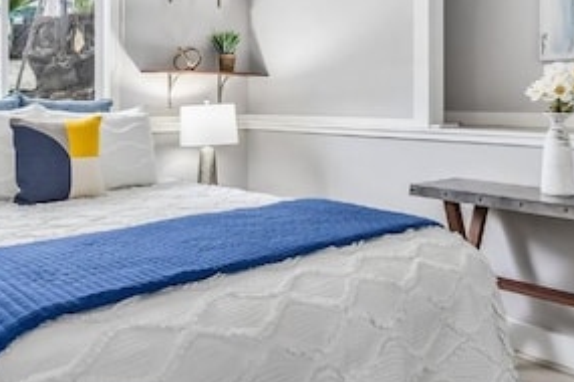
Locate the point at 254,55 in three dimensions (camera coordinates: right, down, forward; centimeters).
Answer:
(-23, -96, 442)

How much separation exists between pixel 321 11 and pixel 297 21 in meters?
0.22

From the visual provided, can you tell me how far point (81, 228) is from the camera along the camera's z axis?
7.14ft

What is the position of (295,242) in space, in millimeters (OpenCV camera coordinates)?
(17, 142, 1922)

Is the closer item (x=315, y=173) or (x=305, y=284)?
(x=305, y=284)

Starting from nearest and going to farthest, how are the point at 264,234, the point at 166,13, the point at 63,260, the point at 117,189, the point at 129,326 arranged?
the point at 129,326 → the point at 63,260 → the point at 264,234 → the point at 117,189 → the point at 166,13

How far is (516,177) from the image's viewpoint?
10.3ft

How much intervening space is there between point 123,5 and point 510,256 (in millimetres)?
2514

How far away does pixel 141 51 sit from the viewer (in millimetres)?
3829

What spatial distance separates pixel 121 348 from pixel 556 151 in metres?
2.06

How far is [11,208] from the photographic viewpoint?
8.24ft

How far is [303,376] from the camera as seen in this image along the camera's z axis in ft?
5.17

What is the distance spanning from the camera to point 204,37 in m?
4.17

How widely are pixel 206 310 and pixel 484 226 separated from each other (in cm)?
197

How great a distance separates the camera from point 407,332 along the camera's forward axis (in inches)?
73.0

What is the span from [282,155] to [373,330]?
2580 millimetres

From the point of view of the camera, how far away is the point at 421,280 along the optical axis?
195 cm

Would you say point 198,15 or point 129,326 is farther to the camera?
point 198,15

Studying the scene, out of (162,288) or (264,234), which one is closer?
(162,288)

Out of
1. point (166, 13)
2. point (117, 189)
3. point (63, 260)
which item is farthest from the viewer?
point (166, 13)

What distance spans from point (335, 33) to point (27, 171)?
6.82ft

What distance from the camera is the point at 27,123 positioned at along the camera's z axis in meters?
2.67

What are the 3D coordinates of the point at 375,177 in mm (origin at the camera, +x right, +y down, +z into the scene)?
(488, -89, 3712)
